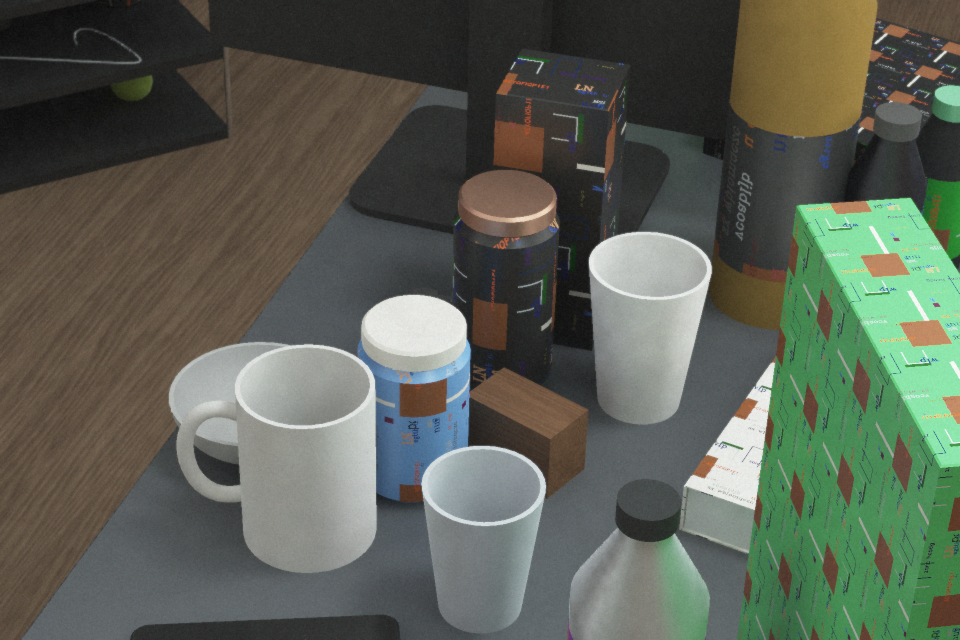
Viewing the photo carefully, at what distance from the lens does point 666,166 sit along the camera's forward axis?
1.535 meters

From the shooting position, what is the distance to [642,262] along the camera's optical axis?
1.281 m

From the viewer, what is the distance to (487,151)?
1.478m

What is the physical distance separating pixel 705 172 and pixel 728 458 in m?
0.403

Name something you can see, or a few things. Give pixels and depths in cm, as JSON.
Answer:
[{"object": "mug", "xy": [295, 467], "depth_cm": 111.1}]

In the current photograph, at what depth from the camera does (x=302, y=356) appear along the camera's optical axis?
3.812 feet

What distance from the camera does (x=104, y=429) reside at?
2448mm

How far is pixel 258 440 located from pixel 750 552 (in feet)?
0.925

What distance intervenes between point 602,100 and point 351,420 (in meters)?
0.285

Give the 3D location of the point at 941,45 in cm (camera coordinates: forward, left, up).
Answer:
(161.5, -38.0, 22.6)

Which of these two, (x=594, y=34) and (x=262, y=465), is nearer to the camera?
(x=262, y=465)

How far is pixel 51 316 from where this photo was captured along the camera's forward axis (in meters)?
2.644

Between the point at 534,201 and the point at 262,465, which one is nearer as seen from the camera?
the point at 262,465

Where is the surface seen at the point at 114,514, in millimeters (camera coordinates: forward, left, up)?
(1196, 223, -119)

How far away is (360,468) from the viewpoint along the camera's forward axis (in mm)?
1133

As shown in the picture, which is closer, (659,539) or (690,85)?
(659,539)

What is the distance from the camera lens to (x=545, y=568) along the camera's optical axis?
1.166 metres

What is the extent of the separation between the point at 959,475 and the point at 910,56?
87.6cm
